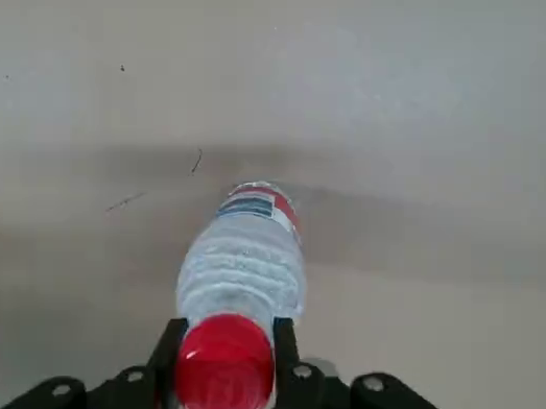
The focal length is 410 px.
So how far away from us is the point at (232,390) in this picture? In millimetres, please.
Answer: 120 millimetres
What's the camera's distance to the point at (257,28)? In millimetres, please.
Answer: 306 millimetres
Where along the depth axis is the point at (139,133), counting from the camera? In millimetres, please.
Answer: 330 millimetres
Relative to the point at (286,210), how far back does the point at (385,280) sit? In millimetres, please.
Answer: 82 millimetres
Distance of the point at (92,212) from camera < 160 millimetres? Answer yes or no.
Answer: No
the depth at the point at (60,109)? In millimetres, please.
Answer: 330 millimetres
